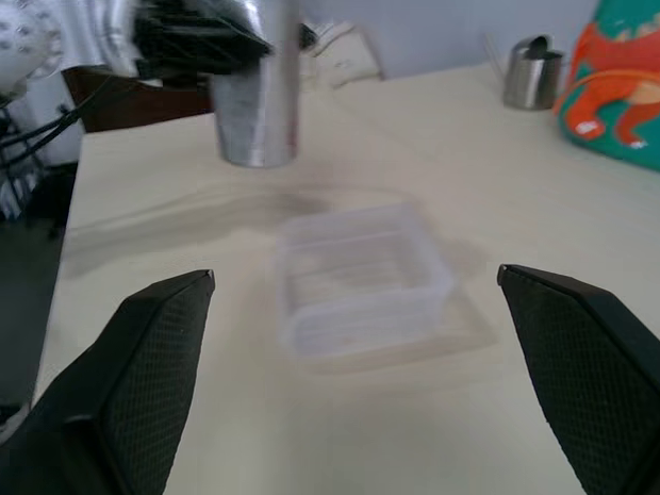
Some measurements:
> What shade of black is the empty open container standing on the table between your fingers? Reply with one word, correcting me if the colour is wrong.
Clear
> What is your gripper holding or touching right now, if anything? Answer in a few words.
Nothing, the fingers are empty
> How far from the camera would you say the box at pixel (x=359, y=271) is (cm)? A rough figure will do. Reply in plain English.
It's roughly 35 cm from the lens.
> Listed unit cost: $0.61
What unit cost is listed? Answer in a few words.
$0.61 per unit
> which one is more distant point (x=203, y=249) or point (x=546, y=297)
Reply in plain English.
Point (x=203, y=249).
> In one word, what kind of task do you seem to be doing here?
Grasping
